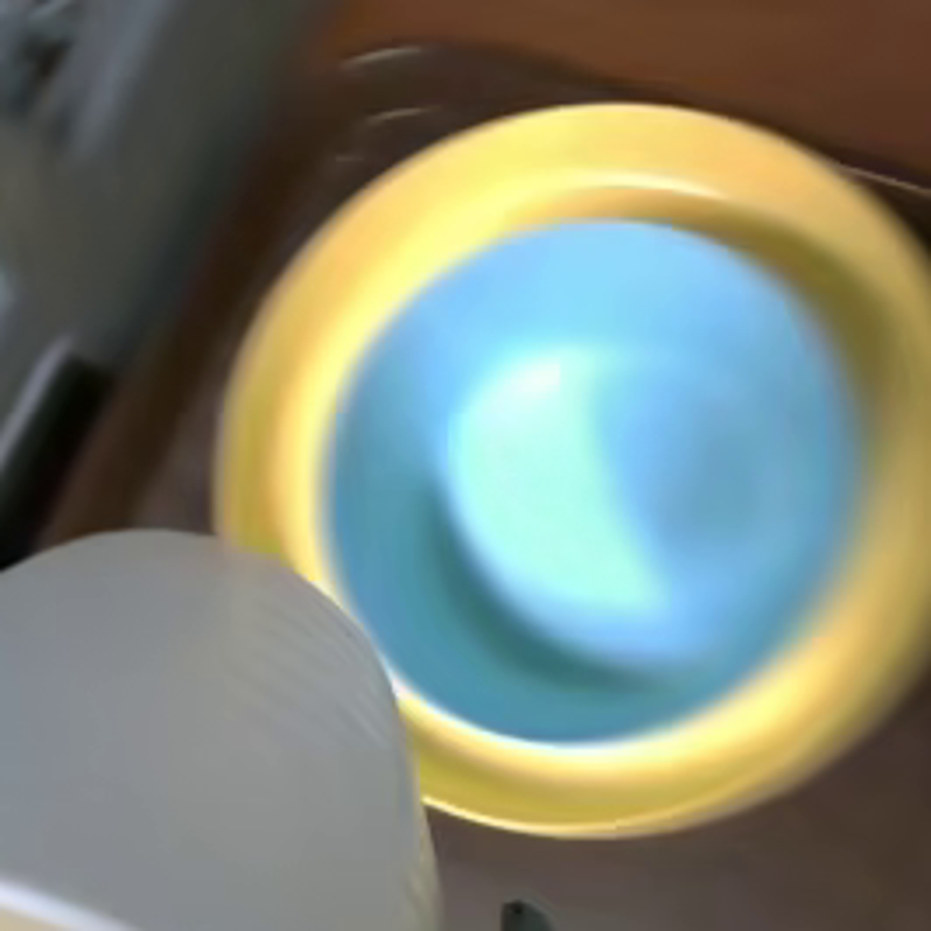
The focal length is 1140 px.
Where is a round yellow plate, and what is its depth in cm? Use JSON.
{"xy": [677, 169], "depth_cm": 28.8}
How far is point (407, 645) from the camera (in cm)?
28.3
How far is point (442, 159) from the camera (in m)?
0.302
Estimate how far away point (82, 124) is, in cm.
29.0
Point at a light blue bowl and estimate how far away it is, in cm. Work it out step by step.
Pixel: (600, 421)
Edge pixels: (330, 481), (859, 481)
Size in the image = 859 - 330 = 529 px
Actual size ~ 12.7 cm
Depth = focal length * actual size / size in the image = 1140 * 12.7 / 529 = 27.4 cm
